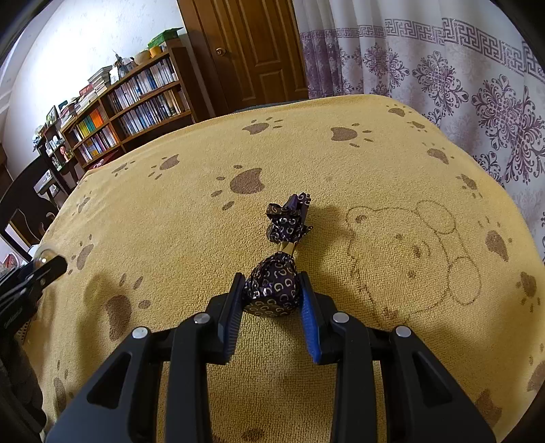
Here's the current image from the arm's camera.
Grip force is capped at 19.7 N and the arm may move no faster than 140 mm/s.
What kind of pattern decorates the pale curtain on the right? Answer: Dark floral scrollwork
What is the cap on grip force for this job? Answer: Grip force is capped at 19.7 N.
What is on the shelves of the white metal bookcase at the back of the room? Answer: The bookcase is brown, not white, and its shelves are filled with books.
Given the wrapped chocolate at pixel (273,290) and pixel (338,195), return the one farther from the camera. Answer in JSON. Answer: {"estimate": "pixel (338,195)"}
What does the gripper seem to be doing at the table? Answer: It seems to be picking up or setting down a small twist-wrapped item on the tabletop.
distance camera the panelled wooden door at pixel (252,51)
Give it in cm. Answer in JSON. Answer: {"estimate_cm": 113.9}
